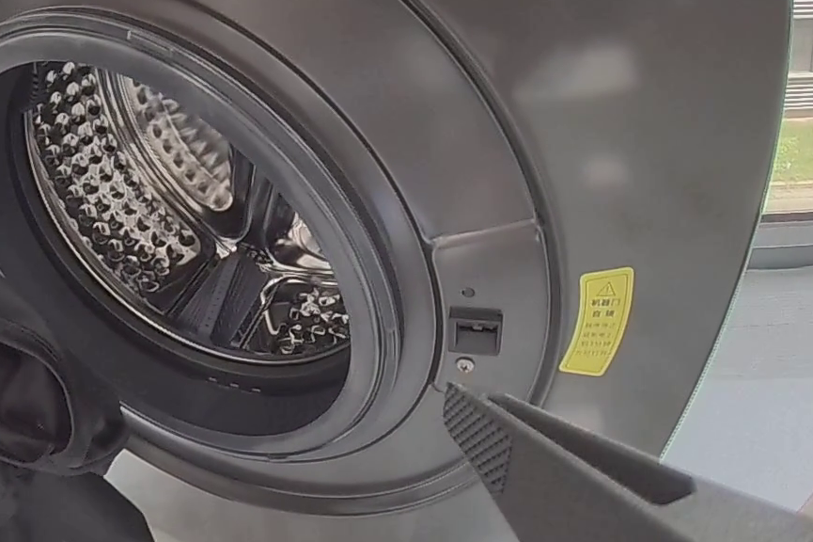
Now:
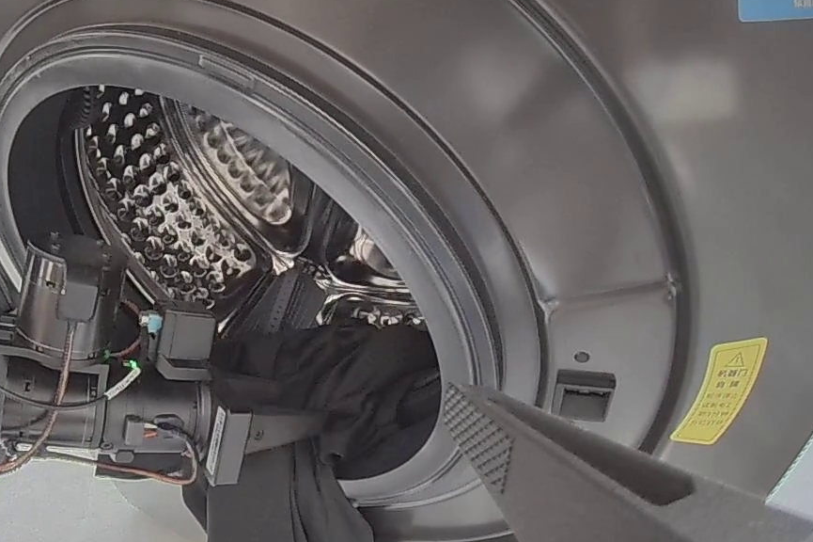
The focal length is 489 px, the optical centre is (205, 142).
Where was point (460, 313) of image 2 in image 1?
[361, 264]
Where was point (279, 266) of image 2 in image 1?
[222, 251]
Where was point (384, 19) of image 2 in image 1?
[284, 2]
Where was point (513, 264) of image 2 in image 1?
[404, 216]
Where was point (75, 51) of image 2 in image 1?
[24, 31]
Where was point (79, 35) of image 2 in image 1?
[27, 17]
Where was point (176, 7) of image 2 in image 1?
out of view
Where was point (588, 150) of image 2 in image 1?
[457, 109]
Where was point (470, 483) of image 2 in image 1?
[392, 433]
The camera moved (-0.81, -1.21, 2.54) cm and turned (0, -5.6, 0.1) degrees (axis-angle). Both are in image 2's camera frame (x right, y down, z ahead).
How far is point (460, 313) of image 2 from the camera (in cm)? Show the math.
Match in image 1: (361, 264)
Lens distortion: too large to triangulate
Depth by eye ≈ 15.3 cm
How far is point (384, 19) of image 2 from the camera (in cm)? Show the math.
Match in image 1: (284, 2)
Lens distortion: too large to triangulate
Depth by eye ≈ 12.6 cm
